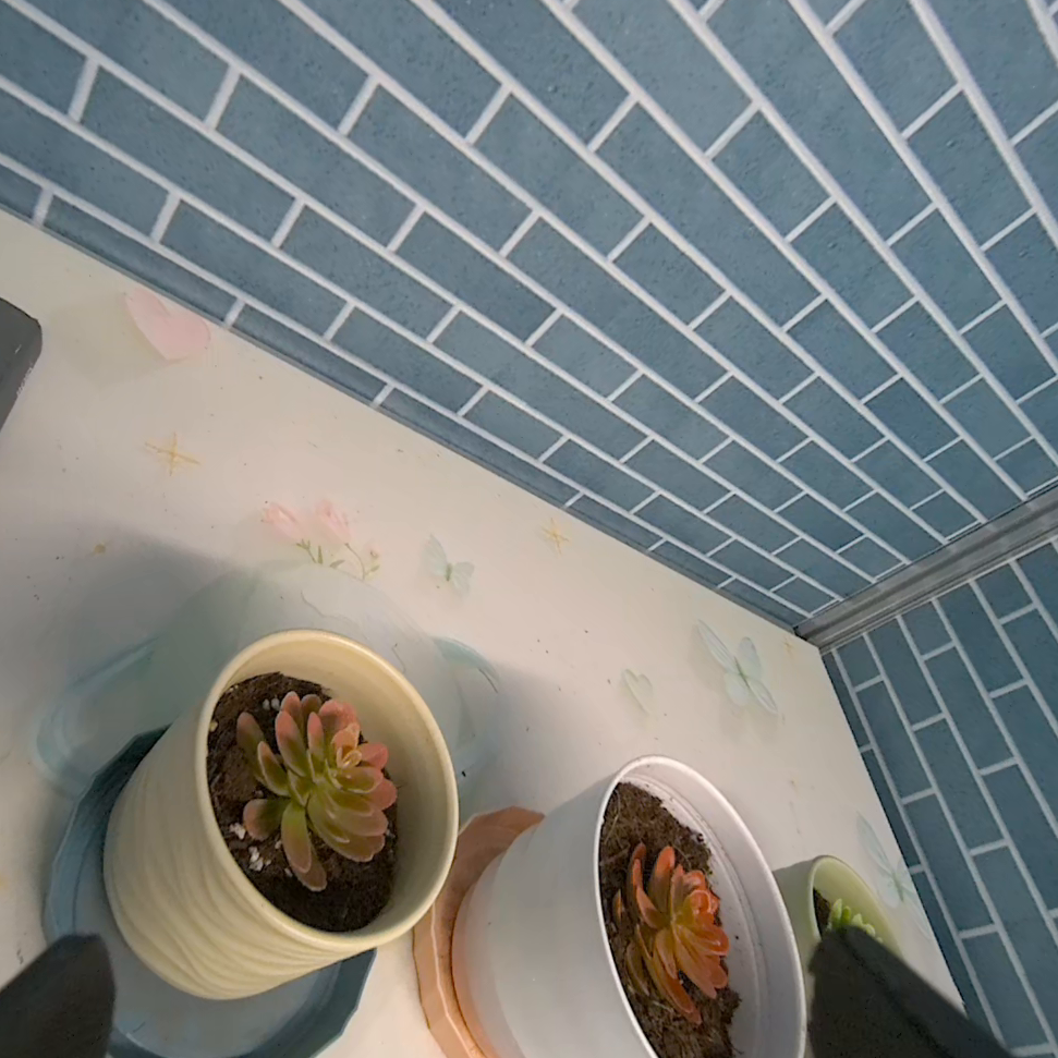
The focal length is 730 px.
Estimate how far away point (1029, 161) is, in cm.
47.2
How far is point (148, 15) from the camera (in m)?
0.389
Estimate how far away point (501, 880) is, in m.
0.327
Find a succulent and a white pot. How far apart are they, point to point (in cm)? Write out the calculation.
Succulent: pixel (682, 940), depth ≈ 30.1 cm
White pot: pixel (536, 986), depth ≈ 28.9 cm
Difference in the image plane ≈ 6.2 cm
Depth difference = 30.1 - 28.9 = 1.2 cm
Distance = √(difference in the image plane² + depth difference²) = √(6.2² + 1.2²) = 6.3 cm
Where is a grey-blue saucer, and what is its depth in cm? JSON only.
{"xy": [189, 1045], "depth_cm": 27.0}
